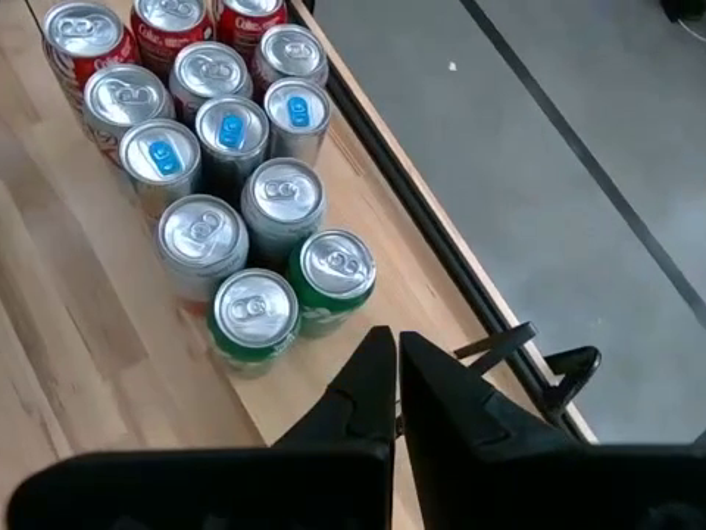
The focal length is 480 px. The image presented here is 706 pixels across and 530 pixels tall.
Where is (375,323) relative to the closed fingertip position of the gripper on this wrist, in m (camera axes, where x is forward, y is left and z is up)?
(0.358, -0.010, -0.038)

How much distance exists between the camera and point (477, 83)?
73.29 inches

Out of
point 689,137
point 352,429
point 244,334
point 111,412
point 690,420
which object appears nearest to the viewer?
point 352,429

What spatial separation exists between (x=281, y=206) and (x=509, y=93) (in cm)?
179.5

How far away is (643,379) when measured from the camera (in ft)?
5.171

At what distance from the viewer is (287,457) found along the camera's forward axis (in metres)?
0.036

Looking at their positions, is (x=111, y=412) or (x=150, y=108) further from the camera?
(x=111, y=412)

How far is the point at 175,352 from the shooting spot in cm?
45.7

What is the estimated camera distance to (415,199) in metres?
0.567

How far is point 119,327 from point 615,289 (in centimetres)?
168.7

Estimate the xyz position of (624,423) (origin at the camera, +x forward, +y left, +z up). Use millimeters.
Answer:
(1499, -869, -506)

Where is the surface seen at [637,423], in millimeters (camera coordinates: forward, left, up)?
(1511, -920, -511)

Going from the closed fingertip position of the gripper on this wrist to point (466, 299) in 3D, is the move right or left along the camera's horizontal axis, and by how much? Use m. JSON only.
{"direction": "right", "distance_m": 0.119}

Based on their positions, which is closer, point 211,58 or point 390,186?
point 211,58

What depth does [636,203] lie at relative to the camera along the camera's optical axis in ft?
6.066

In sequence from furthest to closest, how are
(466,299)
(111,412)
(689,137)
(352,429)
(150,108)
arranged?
(689,137) → (466,299) → (111,412) → (150,108) → (352,429)

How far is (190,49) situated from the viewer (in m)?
0.375

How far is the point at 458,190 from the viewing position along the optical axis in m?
1.659

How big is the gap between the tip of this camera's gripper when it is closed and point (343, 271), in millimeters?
234

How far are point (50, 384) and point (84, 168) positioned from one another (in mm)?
219

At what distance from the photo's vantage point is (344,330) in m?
0.457

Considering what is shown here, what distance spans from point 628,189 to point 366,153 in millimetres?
1684

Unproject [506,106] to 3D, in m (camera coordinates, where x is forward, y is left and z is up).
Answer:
(1.856, -0.604, 0.621)

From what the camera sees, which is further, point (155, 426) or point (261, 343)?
point (155, 426)

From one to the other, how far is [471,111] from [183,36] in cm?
158.9

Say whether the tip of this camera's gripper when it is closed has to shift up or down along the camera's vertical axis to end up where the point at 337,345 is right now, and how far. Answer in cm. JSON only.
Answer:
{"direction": "down", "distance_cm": 5.7}

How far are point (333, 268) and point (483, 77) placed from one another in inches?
70.46
